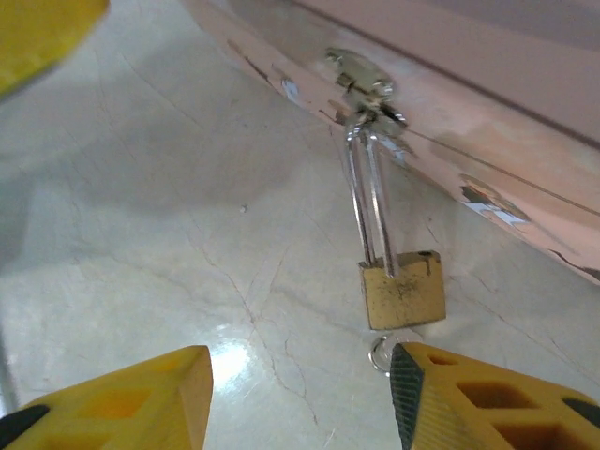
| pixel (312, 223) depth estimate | 17.1 cm |
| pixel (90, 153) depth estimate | 22.9 cm |
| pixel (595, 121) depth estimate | 6.7 cm |
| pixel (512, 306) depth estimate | 13.9 cm |
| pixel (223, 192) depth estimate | 19.1 cm |
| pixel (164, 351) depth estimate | 18.5 cm |
